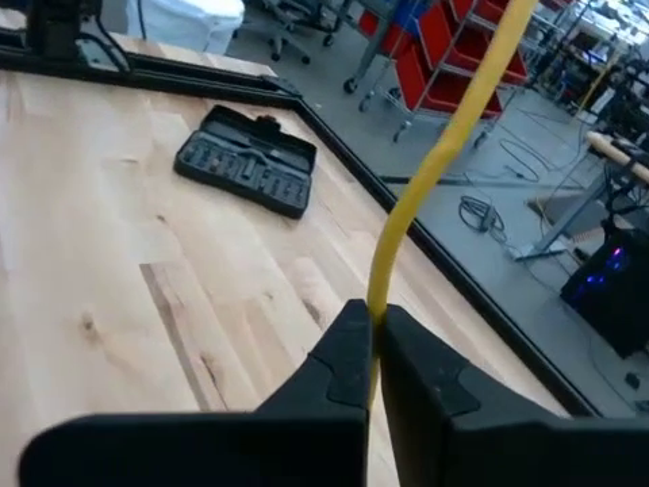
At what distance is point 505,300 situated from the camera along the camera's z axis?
2099 mm

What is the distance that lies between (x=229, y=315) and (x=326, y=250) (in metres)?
0.159

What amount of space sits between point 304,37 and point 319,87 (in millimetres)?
1178

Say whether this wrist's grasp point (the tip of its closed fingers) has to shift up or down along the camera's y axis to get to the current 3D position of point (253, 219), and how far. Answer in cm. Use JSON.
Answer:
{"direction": "up", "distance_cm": 4.5}

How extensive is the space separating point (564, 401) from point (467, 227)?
2158 mm

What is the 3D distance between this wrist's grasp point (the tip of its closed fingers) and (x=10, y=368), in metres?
0.270

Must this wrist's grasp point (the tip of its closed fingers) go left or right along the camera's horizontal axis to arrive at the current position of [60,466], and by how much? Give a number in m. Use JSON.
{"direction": "left", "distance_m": 0.035}

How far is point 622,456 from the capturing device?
3.5 centimetres

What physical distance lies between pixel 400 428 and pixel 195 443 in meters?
0.057

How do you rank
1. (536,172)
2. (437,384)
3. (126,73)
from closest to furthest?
(437,384)
(126,73)
(536,172)

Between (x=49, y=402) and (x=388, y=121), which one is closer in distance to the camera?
(x=49, y=402)

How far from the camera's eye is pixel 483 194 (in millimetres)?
3052

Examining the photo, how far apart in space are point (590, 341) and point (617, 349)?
0.178m

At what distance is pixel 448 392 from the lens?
2.50 inches

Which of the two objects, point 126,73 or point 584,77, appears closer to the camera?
point 126,73

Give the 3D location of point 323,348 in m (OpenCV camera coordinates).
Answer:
(0.000, 0.019, 0.079)

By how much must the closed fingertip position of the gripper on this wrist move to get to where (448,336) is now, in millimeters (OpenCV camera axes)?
(121, 81, 361)

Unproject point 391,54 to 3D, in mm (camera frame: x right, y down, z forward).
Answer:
(498, -1398, 3230)

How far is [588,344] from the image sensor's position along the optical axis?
2.117 m

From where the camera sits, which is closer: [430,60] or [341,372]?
[341,372]

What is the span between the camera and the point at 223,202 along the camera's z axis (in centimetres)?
48.6

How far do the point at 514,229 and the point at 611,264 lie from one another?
2.260ft

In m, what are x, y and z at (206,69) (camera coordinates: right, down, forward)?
(-0.187, -0.275, 0.695)

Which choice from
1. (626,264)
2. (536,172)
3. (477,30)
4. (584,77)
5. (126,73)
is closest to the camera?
(126,73)

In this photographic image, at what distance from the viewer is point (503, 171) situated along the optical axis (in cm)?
364.3

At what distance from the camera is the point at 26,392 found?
0.265 m

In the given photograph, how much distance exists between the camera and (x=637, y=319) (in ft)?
6.891
